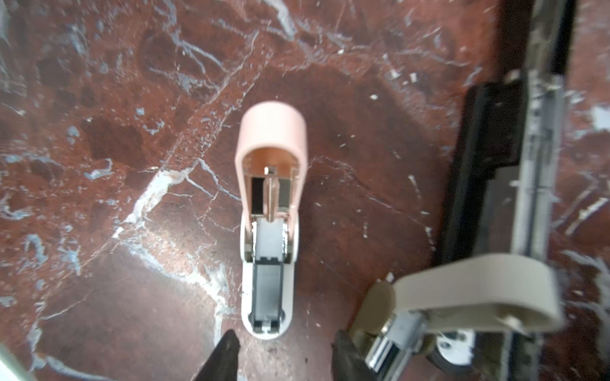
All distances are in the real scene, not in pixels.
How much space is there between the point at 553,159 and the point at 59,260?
0.255 metres

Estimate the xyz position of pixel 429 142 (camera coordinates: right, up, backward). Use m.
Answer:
(0.071, 0.026, -0.152)

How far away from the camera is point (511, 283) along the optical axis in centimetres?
8.1

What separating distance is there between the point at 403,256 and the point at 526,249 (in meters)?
0.053

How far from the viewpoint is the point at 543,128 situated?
0.415 ft

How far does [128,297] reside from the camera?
0.412ft

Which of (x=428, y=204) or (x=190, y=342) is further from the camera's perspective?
(x=428, y=204)

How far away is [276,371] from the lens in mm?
135

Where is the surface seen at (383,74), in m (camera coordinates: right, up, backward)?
(0.044, 0.062, -0.150)

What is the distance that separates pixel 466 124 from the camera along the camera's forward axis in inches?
5.93

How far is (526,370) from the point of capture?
0.114 m

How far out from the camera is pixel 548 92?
13.1 cm

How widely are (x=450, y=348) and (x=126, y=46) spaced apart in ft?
0.777

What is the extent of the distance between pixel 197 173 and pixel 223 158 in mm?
16

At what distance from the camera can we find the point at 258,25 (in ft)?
0.465

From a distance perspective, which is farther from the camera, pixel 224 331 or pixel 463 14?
pixel 463 14

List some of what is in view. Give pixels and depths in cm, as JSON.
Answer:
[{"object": "pink stapler", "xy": [270, 207], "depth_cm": 10.7}, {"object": "beige stapler", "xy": [472, 287], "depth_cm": 8.9}]
